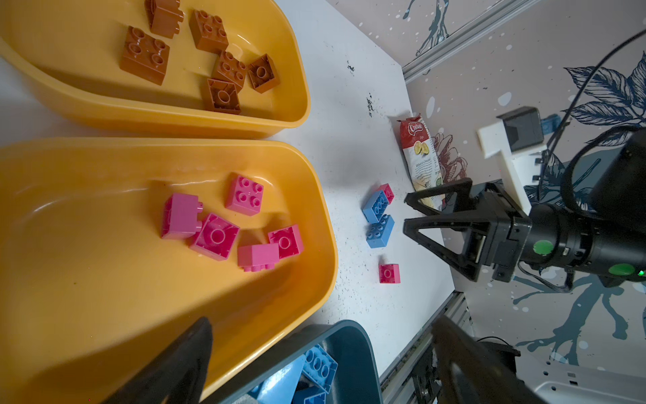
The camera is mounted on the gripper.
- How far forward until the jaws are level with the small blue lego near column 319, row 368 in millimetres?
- 92 mm
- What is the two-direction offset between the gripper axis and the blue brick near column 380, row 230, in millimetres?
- 108 mm to the right; 149 mm down
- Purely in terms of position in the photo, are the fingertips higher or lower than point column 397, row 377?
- higher
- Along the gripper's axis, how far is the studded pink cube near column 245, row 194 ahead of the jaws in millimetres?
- 153 mm
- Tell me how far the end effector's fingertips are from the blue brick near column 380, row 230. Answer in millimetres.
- 336 mm
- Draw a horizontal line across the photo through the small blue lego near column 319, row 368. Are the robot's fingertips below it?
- no
